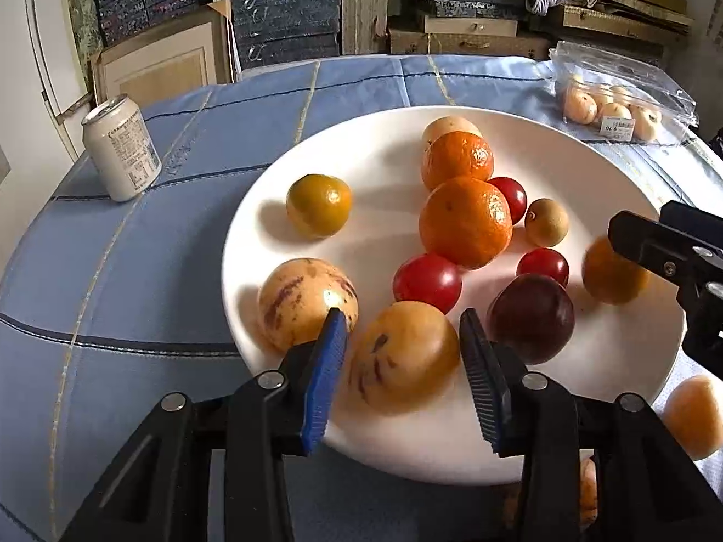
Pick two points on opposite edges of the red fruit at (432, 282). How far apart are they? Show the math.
Physical span ≈ 3.0 cm
Edges: (397, 272), (460, 290)
Span in the image = √((460 − 397)² + (290 − 272)²) = 66 px
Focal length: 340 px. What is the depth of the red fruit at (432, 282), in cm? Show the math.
Distance = focal length × physical span ÷ span in the image = 340 × 3.0 ÷ 66 = 15.5 cm
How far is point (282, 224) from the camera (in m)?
0.19
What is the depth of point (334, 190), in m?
0.18
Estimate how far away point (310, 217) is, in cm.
17.7
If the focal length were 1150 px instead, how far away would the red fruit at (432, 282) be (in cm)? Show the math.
Distance = focal length × physical span ÷ span in the image = 1150 × 3.0 ÷ 66 = 52.3 cm
